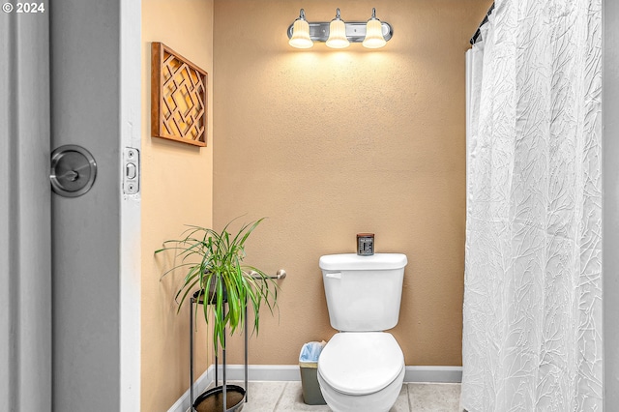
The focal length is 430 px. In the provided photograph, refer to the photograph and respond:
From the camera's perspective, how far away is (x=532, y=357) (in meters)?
1.20

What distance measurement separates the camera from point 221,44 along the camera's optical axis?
2.47 meters

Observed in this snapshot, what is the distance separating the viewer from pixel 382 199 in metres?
2.43

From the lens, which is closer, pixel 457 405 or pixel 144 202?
pixel 144 202

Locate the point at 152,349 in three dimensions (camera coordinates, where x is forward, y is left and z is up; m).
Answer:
(1.80, 0.66, -0.60)

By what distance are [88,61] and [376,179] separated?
7.08 feet

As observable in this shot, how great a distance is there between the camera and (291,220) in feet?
8.10

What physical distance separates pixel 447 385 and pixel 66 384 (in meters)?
2.41

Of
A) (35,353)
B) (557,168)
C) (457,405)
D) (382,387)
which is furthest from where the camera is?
(457,405)

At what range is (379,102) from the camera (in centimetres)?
242

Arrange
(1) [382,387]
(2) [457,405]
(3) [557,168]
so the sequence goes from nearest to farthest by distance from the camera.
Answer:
(3) [557,168]
(1) [382,387]
(2) [457,405]

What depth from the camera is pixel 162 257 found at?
1.89 metres

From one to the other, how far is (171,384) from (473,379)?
1367 mm

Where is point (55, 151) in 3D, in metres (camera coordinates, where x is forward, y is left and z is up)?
(0.35, 0.21, 0.05)

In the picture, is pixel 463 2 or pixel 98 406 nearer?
pixel 98 406

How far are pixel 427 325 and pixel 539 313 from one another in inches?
53.2

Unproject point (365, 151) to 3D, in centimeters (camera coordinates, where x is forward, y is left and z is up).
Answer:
(244, -32, 31)

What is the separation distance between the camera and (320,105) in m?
2.44

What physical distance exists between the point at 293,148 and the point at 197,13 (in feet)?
2.84

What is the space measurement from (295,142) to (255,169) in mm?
277

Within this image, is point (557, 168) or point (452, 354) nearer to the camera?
point (557, 168)

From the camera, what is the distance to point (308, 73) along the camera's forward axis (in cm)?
244

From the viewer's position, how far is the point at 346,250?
2445 mm
